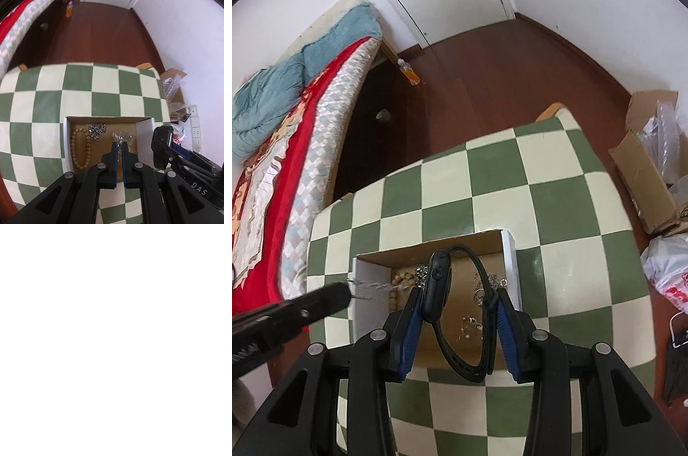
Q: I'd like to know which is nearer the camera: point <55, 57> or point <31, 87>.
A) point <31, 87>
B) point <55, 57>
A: A)
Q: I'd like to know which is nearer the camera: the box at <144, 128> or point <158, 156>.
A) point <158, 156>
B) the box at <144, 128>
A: A)
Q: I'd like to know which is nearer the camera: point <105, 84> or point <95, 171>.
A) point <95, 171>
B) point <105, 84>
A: A)
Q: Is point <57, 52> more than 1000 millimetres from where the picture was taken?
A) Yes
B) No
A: B)
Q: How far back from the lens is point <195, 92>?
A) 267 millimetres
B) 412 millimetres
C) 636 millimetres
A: C)
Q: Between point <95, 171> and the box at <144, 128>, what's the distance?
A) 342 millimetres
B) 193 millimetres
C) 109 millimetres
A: B)
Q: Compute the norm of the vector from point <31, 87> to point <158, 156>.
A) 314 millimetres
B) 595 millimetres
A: A)
